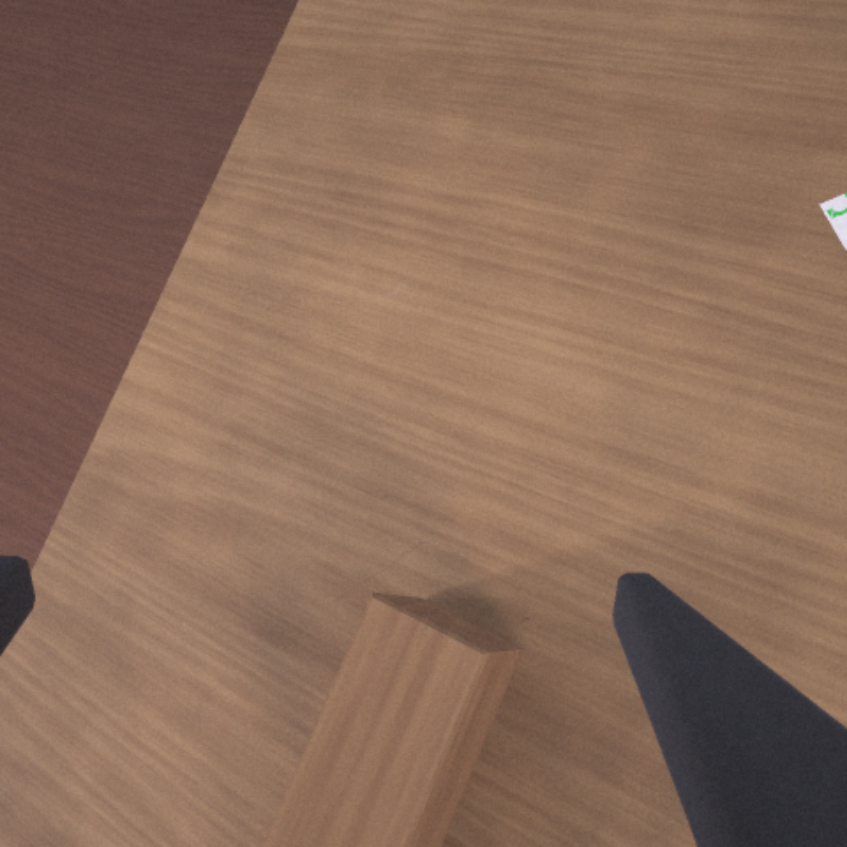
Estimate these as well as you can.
Please check if the fingers are aligned to the surface at 461,355 within 2 in. (yes/no) Answer: yes
Robot: what's my move to the surface at 189,648 in my own frame, on all axes? Reply in plain English. Answer: To get to the surface at 189,648: 2.2 in left, 4.2 in down and 4.6 in forward.
How far must you still advance to be level with the surface at 461,355? Reply in plain English. Answer: 5.8 in or so.
